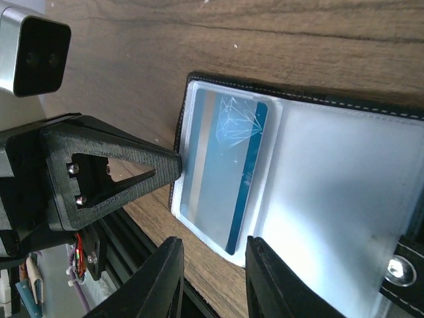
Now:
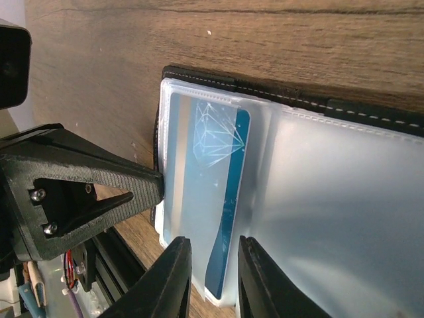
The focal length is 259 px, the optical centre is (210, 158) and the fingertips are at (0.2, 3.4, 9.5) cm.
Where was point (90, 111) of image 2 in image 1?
[112, 110]
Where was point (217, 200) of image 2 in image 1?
[236, 173]
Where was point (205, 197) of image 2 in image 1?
[225, 173]
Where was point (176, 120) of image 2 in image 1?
[201, 112]
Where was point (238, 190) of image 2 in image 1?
[254, 166]
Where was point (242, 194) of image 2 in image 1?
[257, 170]
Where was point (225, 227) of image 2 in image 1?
[242, 197]
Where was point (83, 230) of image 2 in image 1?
[109, 202]
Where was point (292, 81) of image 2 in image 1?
[303, 86]
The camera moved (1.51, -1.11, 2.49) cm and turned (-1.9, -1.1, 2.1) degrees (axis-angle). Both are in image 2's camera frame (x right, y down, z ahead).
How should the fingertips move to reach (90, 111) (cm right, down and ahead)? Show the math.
Match in image 1: (112, 110)
Lens distortion: small
Without the rotation = (112, 110) rotated by (1.9, 1.1, -2.1) degrees = (115, 105)
Parallax in x = 115 - 90 = 25 px
Pixels from centre = 115 - 210 = -95 px
Depth = (focal length · move right - pixels from centre · move ahead) / parallax = (259 · 1.51 - (-95) · 2.49) / 25 = (391.09 - (-236.55)) / 25 = 627.64 / 25 = 25.1 cm
Right of the camera = (x - centre x) · depth / focal length = (90 - 210) · 25.1 / 259 = -11.6 cm
Down from the camera = (y - centre y) · depth / focal length = (111 - 158) · 25.1 / 259 = -4.6 cm
From the fingertips = (right, down, depth) - fingertips = (-11.6, -4.6, 25.1) - (0.2, 3.4, 9.5) = (-11.8, -8.0, 15.6) cm
Between the fingers? no
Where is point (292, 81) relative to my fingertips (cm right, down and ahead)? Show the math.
Match in image 1: (303, 86)
Lens distortion: small
Without the rotation = (303, 86) rotated by (1.9, 1.1, -2.1) degrees = (307, 73)
Parallax in x = 307 - 292 = 15 px
Pixels from centre = 307 - 210 = 97 px
Depth = (focal length · move right - pixels from centre · move ahead) / parallax = (259 · 1.51 - 97 · 2.49) / 15 = (391.09 - 241.53) / 15 = 149.56 / 15 = 10.0 cm
Right of the camera = (x - centre x) · depth / focal length = (292 - 210) · 10.0 / 259 = 3.2 cm
Down from the camera = (y - centre y) · depth / focal length = (81 - 158) · 10.0 / 259 = -3.0 cm
From the fingertips = (right, down, depth) - fingertips = (3.2, -3.0, 10.0) - (0.2, 3.4, 9.5) = (3.0, -6.4, 0.5) cm
Between the fingers? no
